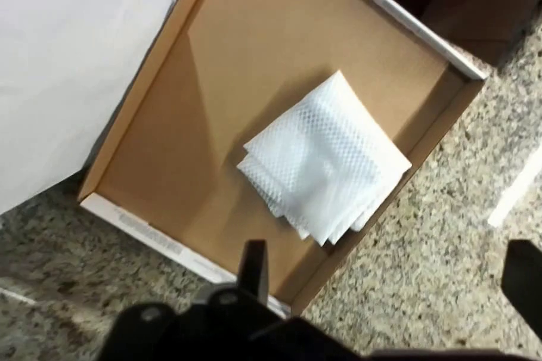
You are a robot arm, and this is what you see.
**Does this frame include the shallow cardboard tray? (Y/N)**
Y

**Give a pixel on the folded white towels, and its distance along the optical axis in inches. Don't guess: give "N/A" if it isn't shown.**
(329, 161), 20.6 inches

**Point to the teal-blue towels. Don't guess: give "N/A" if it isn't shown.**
N/A

